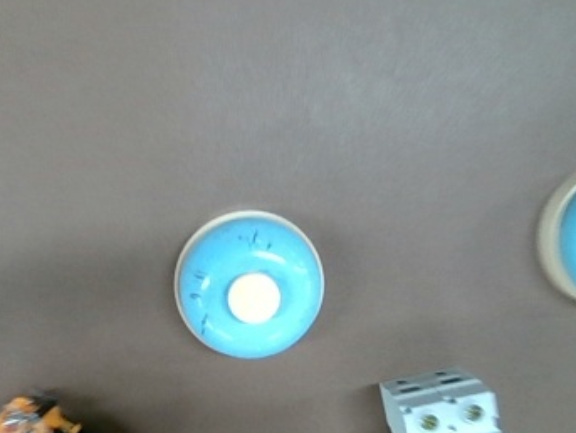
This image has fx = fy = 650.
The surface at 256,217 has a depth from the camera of 10.8 in.
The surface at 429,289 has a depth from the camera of 11.8 in.
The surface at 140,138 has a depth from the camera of 11.2 in.
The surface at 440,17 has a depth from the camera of 11.5 in.
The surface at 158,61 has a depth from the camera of 11.1 in.
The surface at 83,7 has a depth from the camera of 11.0 in.
